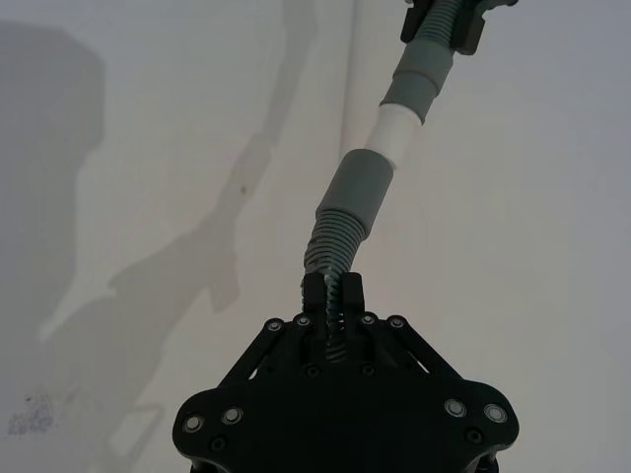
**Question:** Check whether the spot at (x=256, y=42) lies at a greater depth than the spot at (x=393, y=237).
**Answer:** no

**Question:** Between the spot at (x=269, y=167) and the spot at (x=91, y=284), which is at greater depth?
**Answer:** Between the spot at (x=269, y=167) and the spot at (x=91, y=284), the one lying at greater depth is the spot at (x=269, y=167).

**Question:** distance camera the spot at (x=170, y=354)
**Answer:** From where the picture was taken, the spot at (x=170, y=354) is about 217 mm away.

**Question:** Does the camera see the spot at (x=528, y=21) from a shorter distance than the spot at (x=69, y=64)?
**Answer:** no

